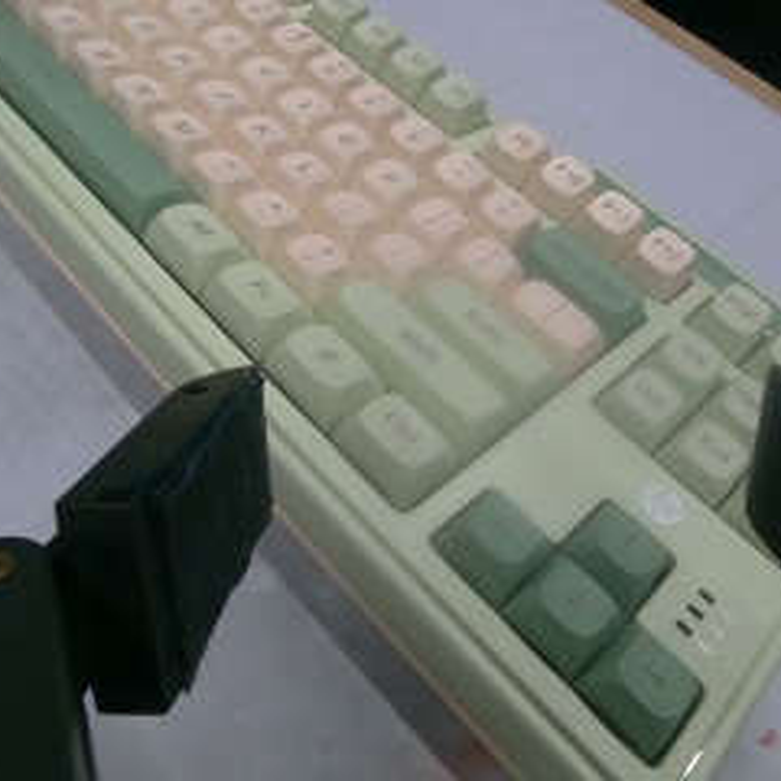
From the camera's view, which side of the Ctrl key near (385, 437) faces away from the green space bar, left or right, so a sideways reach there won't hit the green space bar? right
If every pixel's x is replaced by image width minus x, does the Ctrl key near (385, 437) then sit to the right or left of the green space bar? left
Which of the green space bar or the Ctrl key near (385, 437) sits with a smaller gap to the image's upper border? the green space bar
